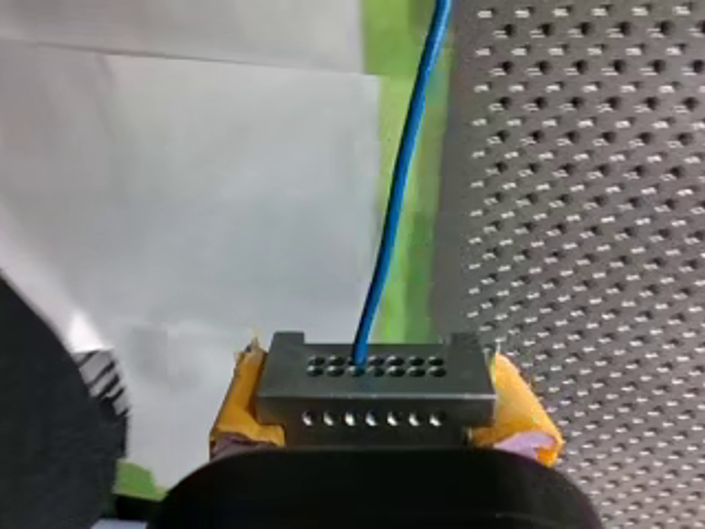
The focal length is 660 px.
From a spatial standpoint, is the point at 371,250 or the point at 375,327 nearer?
the point at 371,250

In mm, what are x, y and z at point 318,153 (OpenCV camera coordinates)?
(-23, -74, 443)

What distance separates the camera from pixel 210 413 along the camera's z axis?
62.1 cm

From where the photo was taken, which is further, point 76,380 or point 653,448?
point 76,380

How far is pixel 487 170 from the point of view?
0.413 metres

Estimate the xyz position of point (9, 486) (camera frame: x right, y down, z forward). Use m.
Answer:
(-0.286, 0.185, 0.558)

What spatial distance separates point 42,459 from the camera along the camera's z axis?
59.3 cm

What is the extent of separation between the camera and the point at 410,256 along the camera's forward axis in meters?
0.460

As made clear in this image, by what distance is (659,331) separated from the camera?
0.437m

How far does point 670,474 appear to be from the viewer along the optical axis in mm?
496

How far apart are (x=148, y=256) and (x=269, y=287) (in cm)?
10.9

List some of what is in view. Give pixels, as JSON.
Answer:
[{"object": "grey connector", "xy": [375, 386]}, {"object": "blue cable", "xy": [397, 188]}]

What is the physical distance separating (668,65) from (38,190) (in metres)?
0.458

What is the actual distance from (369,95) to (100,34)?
18.5 cm

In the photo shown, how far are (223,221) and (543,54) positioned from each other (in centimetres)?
25.7

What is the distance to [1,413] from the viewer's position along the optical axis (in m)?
0.558

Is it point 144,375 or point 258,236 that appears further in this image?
point 144,375

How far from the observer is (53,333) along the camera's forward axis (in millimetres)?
623
